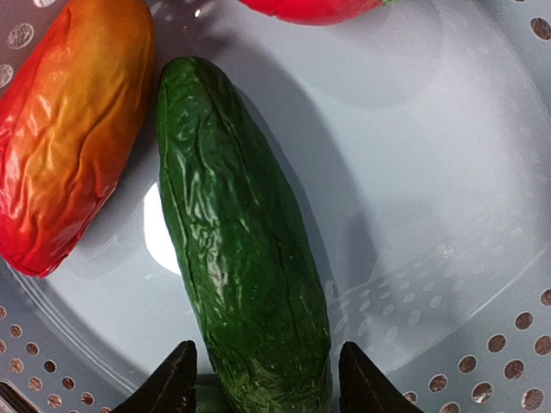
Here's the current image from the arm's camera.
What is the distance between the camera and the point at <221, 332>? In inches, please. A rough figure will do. 3 in
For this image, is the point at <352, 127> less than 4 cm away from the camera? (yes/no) No
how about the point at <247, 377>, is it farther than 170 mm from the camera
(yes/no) No
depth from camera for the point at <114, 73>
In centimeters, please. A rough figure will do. 6 cm
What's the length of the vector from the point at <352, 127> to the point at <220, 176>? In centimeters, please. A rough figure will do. 5 cm
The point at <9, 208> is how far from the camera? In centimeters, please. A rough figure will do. 6 cm
